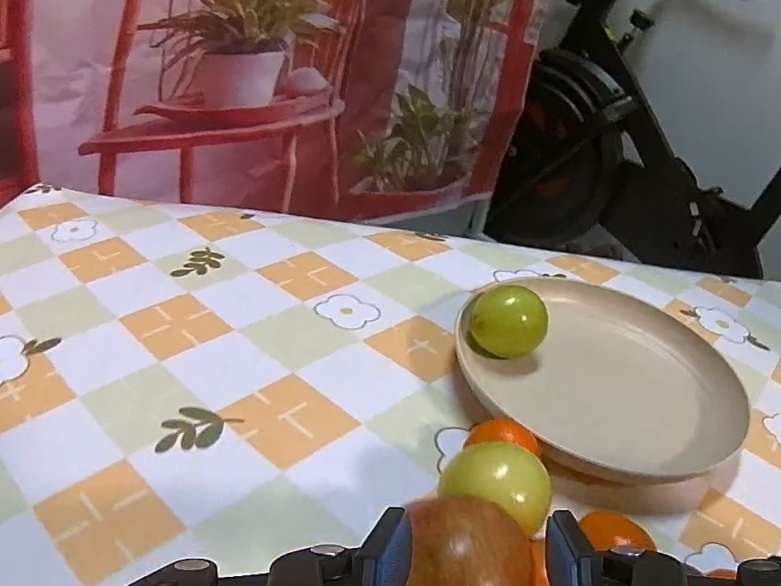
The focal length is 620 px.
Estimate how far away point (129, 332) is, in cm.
33.4
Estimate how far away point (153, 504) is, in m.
0.248
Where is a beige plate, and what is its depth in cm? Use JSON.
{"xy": [654, 397], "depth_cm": 39.5}
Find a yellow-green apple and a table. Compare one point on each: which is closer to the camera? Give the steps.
Yellow-green apple: pixel (501, 485), depth: about 24.2 cm
Table: pixel (158, 355), depth: about 32.5 cm
Depths: 24.2 < 32.5
Answer: yellow-green apple
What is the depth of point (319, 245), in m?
0.470
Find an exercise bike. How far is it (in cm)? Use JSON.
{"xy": [653, 203], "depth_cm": 131.0}
